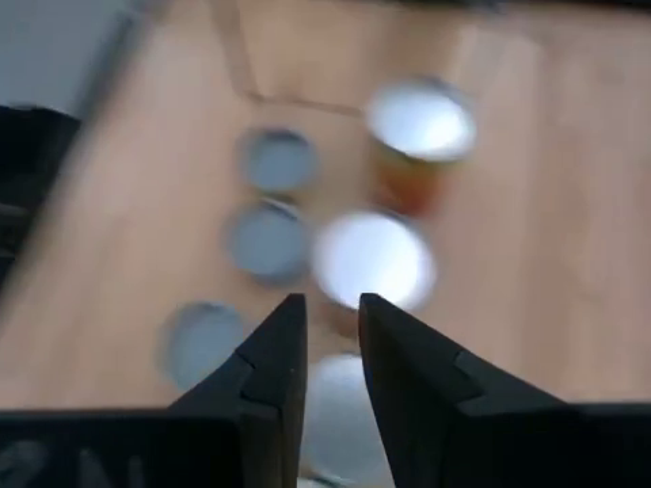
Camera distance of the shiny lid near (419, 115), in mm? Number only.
296
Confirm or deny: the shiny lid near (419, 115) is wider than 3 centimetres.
Yes.
